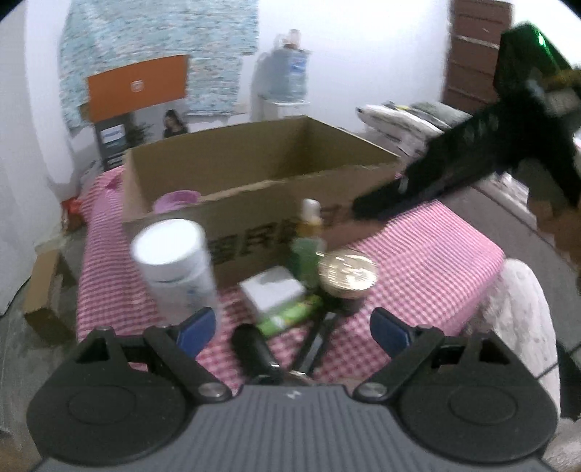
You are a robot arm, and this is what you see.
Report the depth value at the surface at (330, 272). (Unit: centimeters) 24.7
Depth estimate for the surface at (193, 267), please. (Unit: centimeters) 17.6
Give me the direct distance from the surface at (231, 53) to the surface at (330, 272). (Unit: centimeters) 191.1
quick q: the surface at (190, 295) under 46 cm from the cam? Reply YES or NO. YES.
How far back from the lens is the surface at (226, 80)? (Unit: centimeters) 162.0
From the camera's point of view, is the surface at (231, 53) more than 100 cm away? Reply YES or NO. YES.
